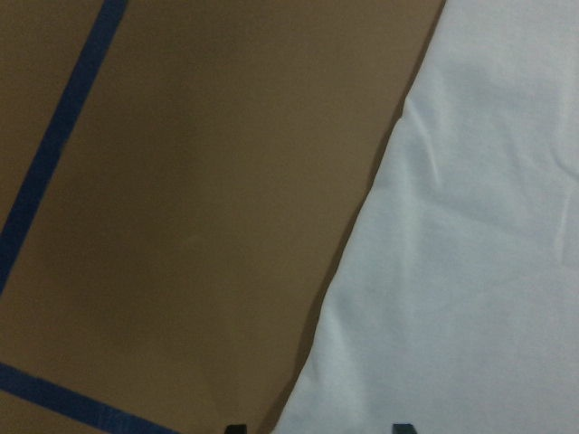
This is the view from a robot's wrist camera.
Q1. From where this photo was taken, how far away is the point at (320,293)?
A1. Maybe 17.5 cm.

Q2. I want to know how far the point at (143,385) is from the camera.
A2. Somewhere near 17.1 cm.

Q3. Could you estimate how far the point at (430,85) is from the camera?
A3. The depth is 18.2 cm.

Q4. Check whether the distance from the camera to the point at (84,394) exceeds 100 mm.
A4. yes

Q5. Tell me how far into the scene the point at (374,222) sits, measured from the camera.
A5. Depth: 17.7 cm.

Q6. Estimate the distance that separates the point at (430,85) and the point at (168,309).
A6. Best guess: 14.6 cm.

